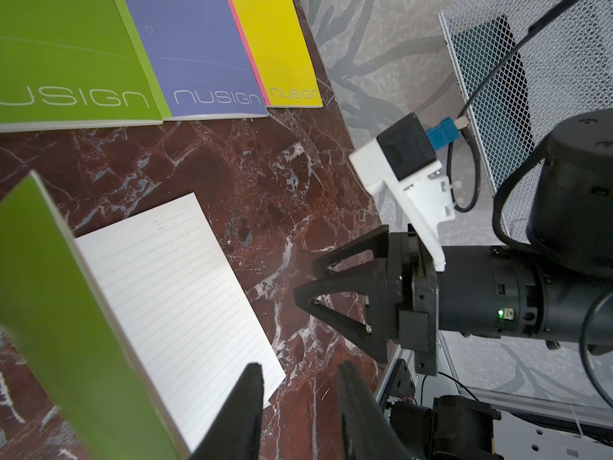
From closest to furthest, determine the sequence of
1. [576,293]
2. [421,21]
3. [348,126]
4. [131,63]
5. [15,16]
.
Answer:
[576,293] < [15,16] < [131,63] < [421,21] < [348,126]

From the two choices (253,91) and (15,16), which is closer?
(15,16)

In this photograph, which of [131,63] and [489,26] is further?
[489,26]

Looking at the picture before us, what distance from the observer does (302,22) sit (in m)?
0.475

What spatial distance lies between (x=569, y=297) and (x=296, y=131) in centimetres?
35.1

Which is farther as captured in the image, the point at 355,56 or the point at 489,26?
the point at 355,56

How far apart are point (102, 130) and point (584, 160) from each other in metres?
0.312

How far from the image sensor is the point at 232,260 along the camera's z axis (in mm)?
274

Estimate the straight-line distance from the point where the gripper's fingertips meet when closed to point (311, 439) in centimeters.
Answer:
27.4

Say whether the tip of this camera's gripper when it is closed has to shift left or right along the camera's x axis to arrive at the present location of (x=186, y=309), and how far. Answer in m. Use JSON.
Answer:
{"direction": "left", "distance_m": 0.106}

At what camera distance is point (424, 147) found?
156 millimetres

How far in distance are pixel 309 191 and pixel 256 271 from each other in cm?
15.4

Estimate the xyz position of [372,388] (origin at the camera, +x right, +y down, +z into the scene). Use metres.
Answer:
(0.105, 0.235, 0.412)

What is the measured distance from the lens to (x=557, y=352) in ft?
1.778

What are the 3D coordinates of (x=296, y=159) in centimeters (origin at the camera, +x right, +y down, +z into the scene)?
(-1.5, -10.0, 39.0)

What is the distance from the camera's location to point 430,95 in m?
0.502

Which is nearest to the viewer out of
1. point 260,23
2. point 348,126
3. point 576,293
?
point 576,293

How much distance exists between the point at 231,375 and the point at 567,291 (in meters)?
0.260

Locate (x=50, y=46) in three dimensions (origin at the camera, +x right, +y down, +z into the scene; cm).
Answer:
(-19.3, -12.9, 18.9)

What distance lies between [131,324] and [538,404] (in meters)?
0.816

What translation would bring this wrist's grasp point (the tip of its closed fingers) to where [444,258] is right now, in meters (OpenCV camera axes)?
(0.097, -0.032, 0.083)

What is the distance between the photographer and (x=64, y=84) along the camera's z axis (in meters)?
0.189

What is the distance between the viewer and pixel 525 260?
0.165 metres

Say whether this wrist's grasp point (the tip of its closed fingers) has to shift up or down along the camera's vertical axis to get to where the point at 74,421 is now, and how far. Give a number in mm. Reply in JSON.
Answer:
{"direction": "down", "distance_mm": 60}

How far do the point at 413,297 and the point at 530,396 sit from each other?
71.8 centimetres

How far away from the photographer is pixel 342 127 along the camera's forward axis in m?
0.514

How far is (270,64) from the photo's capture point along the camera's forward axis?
0.376 metres
